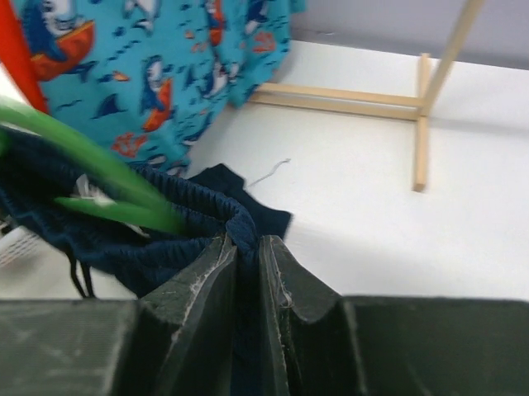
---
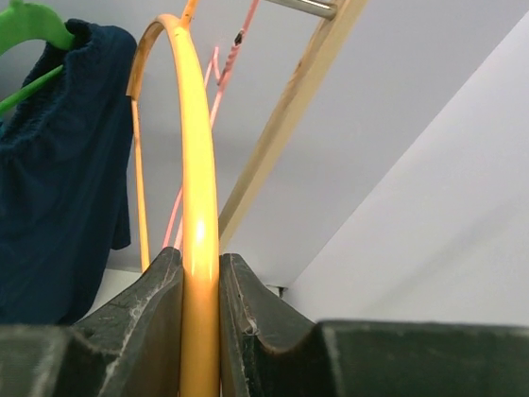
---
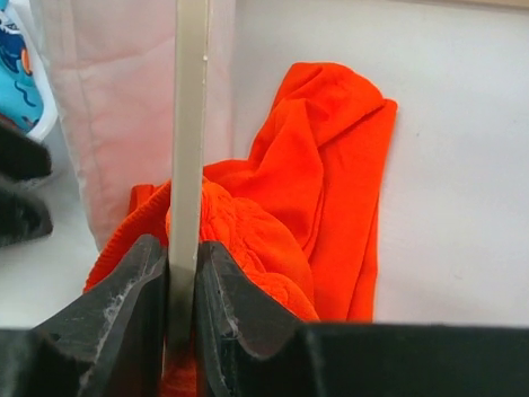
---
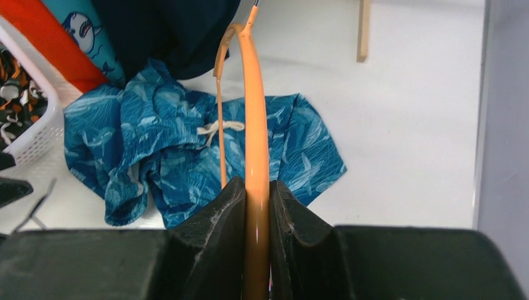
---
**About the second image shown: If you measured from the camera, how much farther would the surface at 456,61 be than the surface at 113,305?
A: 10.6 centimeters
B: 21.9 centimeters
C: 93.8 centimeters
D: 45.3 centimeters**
D

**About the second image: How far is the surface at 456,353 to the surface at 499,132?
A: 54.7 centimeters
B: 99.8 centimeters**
A

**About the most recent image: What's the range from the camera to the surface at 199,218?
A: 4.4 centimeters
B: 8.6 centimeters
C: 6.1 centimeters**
B

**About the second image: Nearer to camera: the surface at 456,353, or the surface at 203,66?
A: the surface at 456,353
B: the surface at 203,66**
A

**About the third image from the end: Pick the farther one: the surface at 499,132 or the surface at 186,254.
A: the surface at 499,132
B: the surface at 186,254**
A

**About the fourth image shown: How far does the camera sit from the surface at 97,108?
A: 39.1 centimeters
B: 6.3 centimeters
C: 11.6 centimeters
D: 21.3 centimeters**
A

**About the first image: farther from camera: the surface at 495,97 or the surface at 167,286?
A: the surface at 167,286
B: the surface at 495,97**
B

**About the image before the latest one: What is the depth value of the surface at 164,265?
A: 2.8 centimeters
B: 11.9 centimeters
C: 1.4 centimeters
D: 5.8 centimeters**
B

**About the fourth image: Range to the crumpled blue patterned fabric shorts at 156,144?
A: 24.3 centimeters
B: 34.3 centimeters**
B

